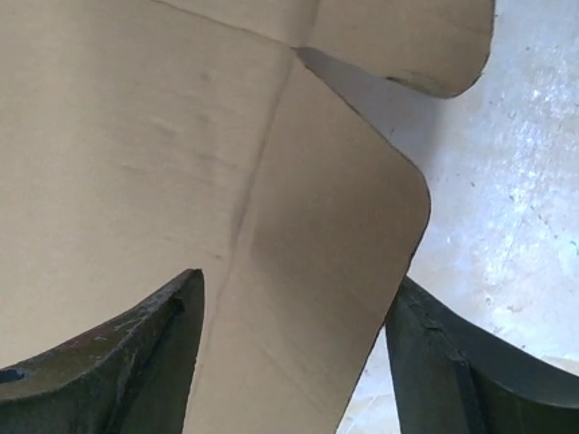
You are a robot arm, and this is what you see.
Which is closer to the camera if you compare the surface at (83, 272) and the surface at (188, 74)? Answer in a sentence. Of the surface at (83, 272) and the surface at (188, 74), nearest the camera position is the surface at (188, 74).
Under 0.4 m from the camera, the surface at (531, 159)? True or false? true
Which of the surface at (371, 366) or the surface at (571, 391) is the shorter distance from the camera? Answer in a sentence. Measured from the camera, the closer of the surface at (371, 366) and the surface at (571, 391) is the surface at (571, 391).
